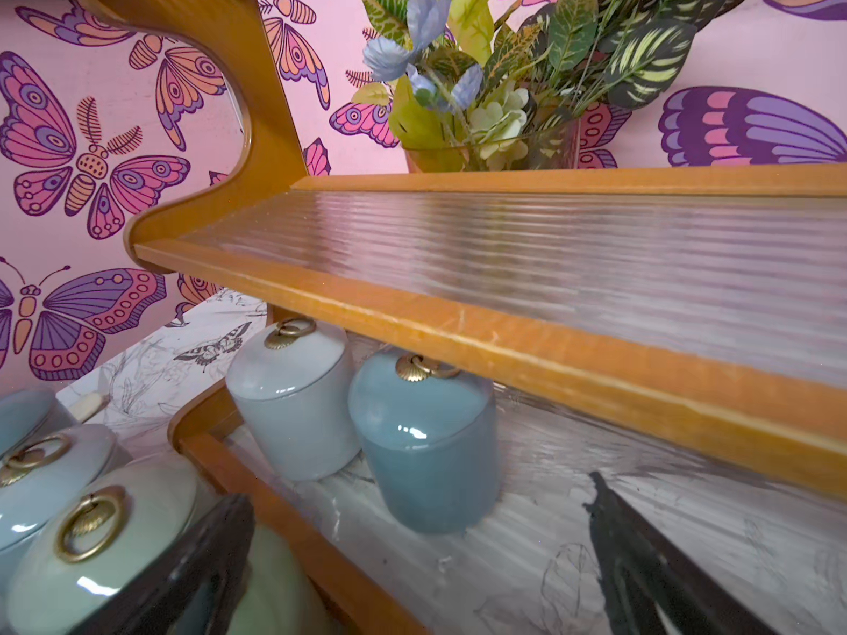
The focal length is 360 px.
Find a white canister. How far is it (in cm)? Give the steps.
Position in the image: (291, 371)
Edges: (276, 324), (318, 479)
Size in the image = √((318 - 276)² + (479 - 324)²) = 161 px
Physical size ≈ 9.8 cm
Depth = focal length × physical size / size in the image = 360 × 9.8 / 161 = 21.9 cm
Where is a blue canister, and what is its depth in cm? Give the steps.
Position in the image: (420, 405)
Edges: (361, 444), (495, 434)
Size in the image = √((495 - 361)² + (444 - 434)²) = 134 px
Physical size ≈ 6.6 cm
Depth = focal length × physical size / size in the image = 360 × 6.6 / 134 = 17.7 cm
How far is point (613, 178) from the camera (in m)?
0.175
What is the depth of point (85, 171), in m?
0.483
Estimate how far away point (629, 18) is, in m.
0.288
